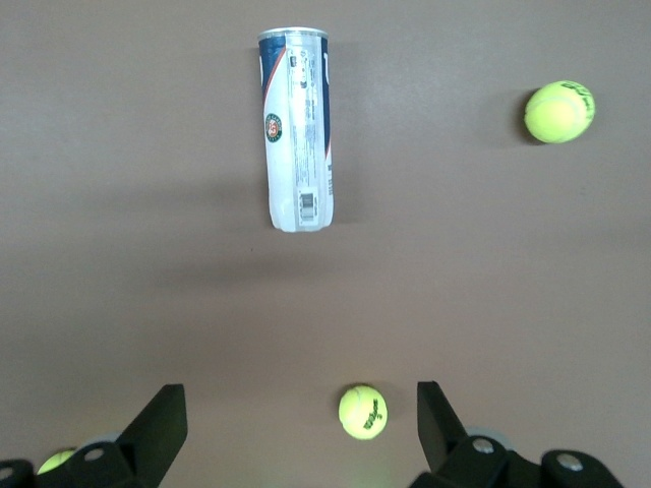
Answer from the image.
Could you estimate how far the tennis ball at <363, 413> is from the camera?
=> 52.8 cm
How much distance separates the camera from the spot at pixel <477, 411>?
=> 59.1 cm
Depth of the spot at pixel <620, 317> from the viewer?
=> 54.4 cm
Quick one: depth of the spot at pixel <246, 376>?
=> 57.7 cm
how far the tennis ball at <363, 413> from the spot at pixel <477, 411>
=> 19.0 cm
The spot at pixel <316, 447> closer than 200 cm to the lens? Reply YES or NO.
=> YES
